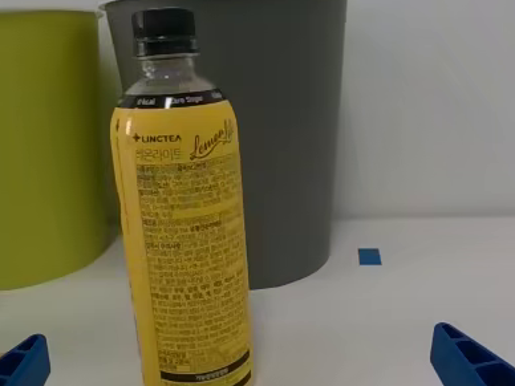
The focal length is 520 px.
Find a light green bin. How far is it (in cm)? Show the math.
Location: (12, 145)
Edges: (14, 11), (22, 286)
Size in pixels = sqrt((22 - 14)^2 + (286 - 11)^2) = 275 px
Real size: about 22.8 cm
Depth = focal length * real size / size in pixels = 520 * 22.8 / 275 = 43.1 cm
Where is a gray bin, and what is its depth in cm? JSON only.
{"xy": [278, 128], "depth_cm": 37.9}
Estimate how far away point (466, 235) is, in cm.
50.1
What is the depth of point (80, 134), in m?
0.459
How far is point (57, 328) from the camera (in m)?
0.378
